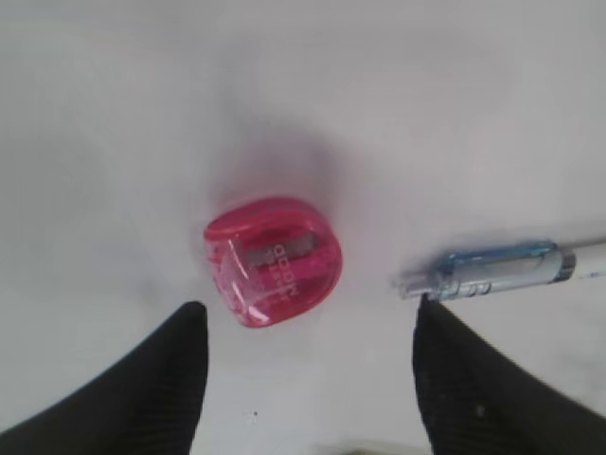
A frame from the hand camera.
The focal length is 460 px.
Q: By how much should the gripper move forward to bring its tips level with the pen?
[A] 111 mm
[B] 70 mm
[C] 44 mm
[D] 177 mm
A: C
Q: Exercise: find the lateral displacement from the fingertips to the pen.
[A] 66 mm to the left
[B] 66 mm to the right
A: B
